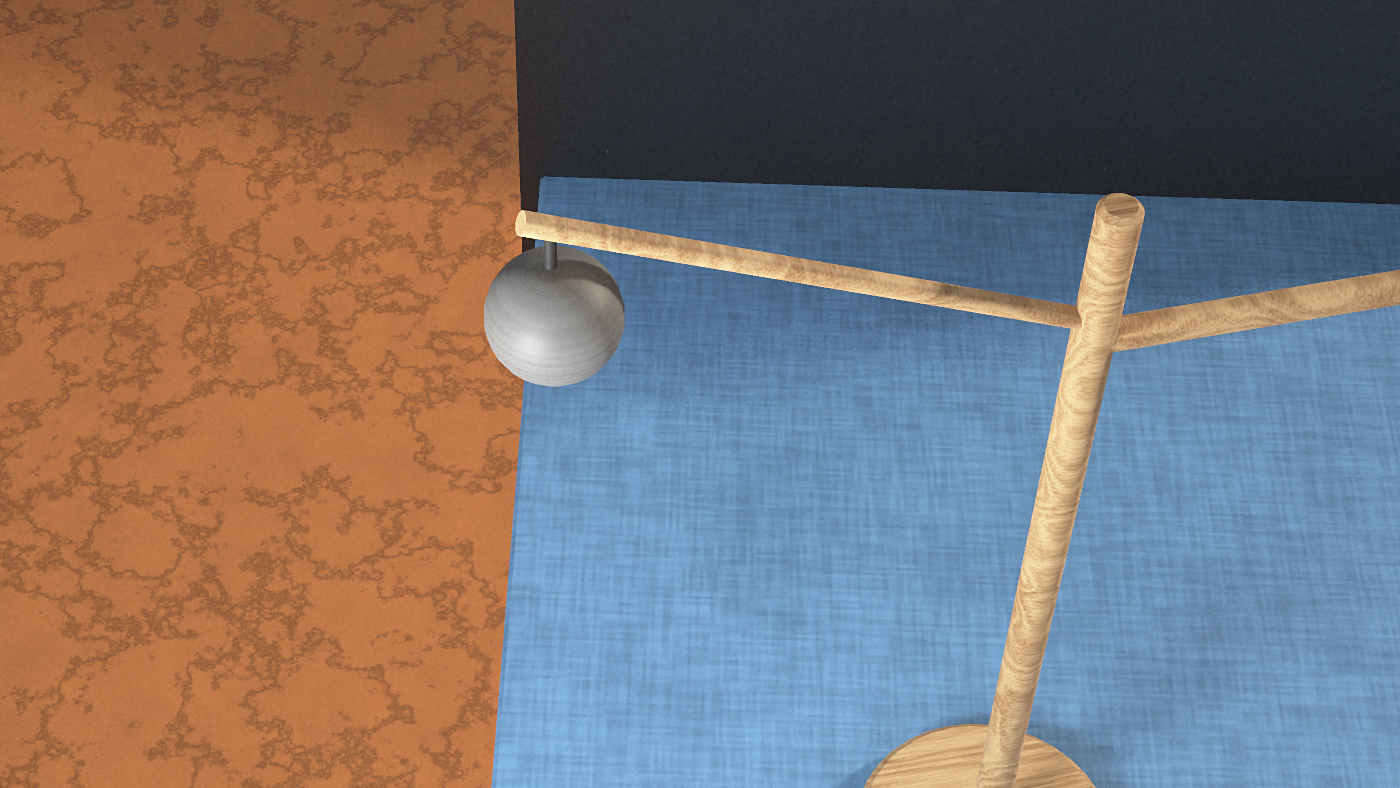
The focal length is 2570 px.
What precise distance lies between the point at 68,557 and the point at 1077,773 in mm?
1324

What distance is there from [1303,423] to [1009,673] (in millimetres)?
311

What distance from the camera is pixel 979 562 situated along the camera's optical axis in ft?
3.635

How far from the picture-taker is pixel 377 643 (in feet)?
6.926

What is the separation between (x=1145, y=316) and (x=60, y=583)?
1.522 metres

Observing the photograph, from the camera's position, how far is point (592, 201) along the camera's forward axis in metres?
1.244

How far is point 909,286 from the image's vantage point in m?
0.747

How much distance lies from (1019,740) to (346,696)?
47.44 inches

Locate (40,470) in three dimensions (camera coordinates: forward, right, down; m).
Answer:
(2.218, -0.570, 0.066)

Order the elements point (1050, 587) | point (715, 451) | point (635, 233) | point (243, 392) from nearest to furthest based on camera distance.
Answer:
point (635, 233) < point (1050, 587) < point (715, 451) < point (243, 392)

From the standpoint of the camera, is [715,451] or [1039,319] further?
[715,451]

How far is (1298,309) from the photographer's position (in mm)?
792

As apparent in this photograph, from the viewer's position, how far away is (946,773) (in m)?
1.021

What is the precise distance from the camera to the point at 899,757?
1.025m

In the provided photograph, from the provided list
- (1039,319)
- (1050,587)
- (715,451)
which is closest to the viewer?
(1039,319)

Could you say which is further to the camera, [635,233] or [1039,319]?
[1039,319]

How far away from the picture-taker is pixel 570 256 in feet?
2.341

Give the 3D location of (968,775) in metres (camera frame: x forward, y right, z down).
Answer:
(1.021, 0.107, 0.152)

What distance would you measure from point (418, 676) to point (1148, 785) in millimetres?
1133

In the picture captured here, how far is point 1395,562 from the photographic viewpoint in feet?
3.657

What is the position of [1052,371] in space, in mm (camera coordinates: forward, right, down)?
(1181, 162, -10)

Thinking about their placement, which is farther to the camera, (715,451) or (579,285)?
(715,451)

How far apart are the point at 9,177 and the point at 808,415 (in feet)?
4.880
